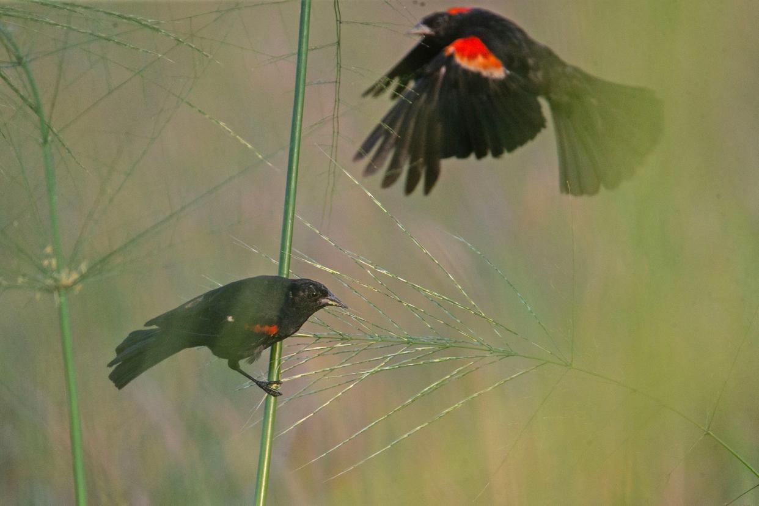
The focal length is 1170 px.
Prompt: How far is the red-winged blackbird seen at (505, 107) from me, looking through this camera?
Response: about 79.5 cm

